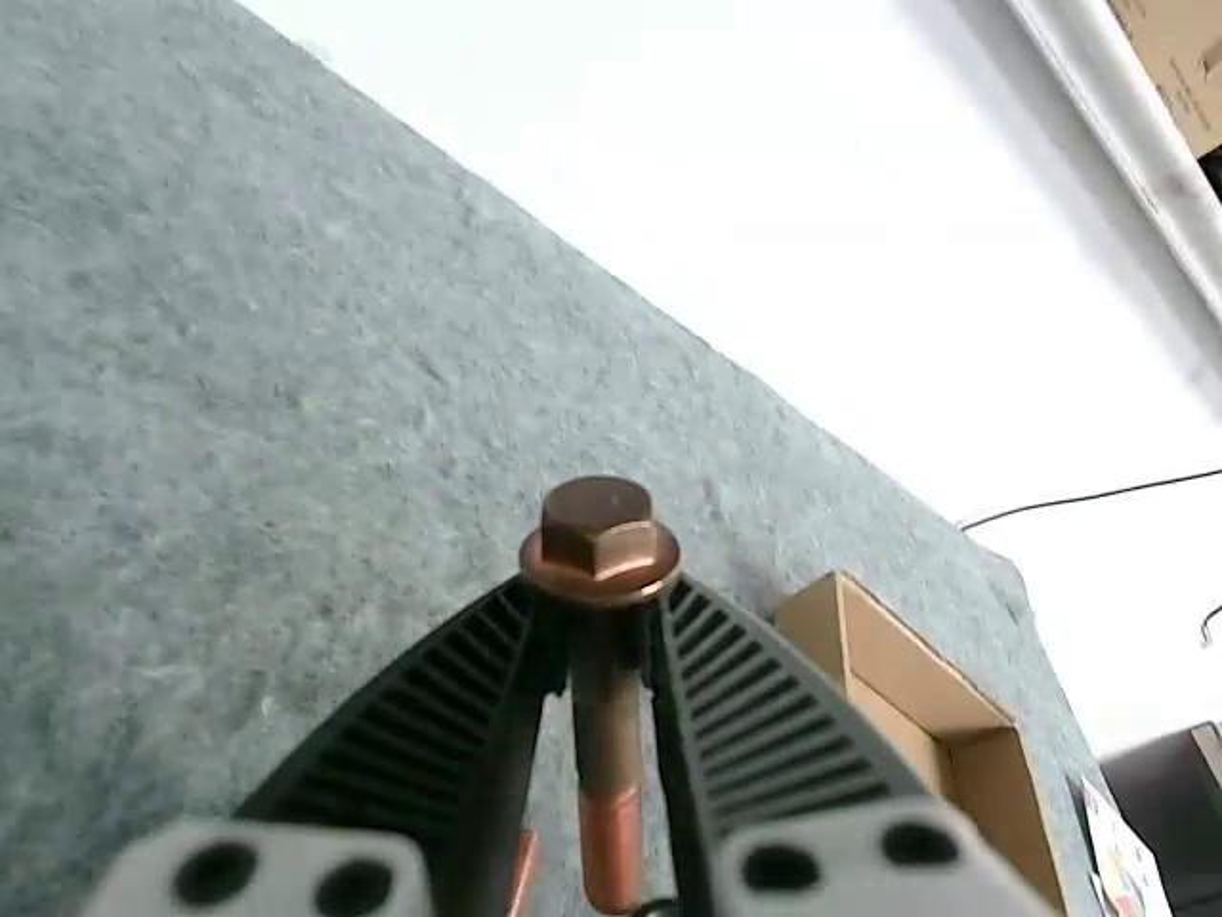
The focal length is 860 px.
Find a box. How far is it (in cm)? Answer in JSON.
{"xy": [951, 734], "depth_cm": 45.5}
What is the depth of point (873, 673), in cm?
43.5
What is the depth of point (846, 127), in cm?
45.4
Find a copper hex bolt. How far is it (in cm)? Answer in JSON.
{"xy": [600, 553], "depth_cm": 10.9}
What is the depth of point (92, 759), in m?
0.178
